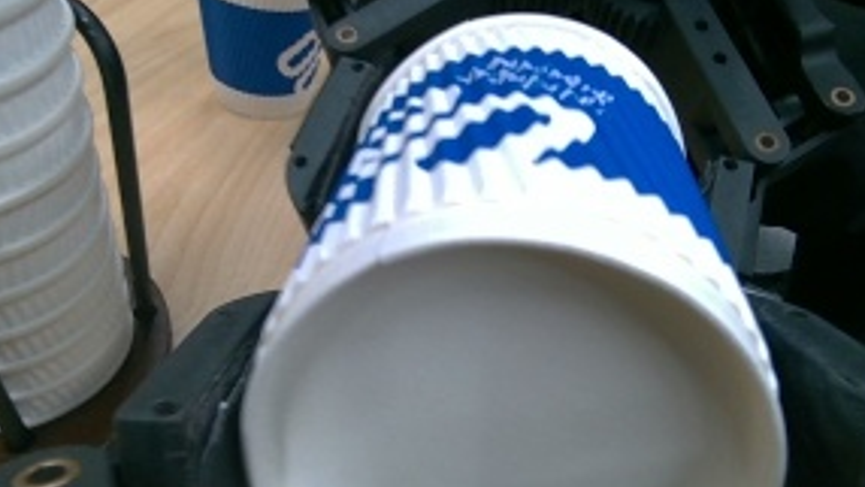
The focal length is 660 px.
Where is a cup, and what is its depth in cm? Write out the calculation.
Pixel: (515, 428)
Opposite edges: (246, 450), (724, 261)
Size in pixels = sqrt((724 - 246)^2 + (450 - 261)^2) = 514 px
Actual size ≈ 5.5 cm
Distance = focal length * actual size / size in pixels = 660 * 5.5 / 514 = 7.1 cm
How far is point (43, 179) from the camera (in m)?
0.166
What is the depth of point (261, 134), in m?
0.370
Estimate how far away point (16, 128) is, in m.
0.154
